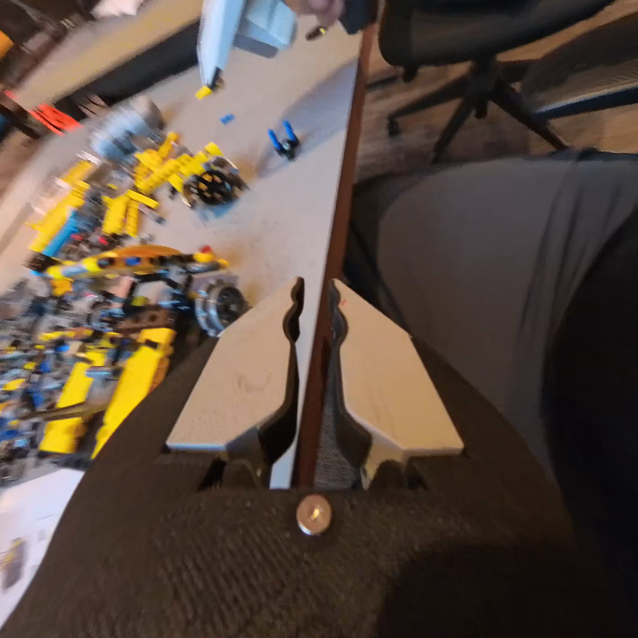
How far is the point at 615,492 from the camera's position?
15.1cm

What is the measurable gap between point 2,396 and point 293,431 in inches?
13.65

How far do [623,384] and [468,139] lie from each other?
3.874ft

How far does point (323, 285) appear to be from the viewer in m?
0.198

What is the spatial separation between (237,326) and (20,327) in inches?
14.08

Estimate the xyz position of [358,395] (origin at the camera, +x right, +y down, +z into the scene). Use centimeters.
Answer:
(1.0, 1.9, 7.6)

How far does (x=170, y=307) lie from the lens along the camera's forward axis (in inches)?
7.55

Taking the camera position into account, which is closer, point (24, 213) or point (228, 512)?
point (228, 512)

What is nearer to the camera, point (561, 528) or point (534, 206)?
point (561, 528)

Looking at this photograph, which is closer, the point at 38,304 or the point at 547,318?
the point at 547,318

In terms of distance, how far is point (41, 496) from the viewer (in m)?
0.210

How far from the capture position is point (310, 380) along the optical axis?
0.574 ft

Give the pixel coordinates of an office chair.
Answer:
(479,53)

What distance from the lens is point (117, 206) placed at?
349 mm

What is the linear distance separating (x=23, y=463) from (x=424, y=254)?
1.249 ft

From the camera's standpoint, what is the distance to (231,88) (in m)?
0.392

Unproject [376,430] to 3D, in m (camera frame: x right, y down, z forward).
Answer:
(0.013, 0.025, 0.069)

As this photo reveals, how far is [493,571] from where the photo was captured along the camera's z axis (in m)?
0.045
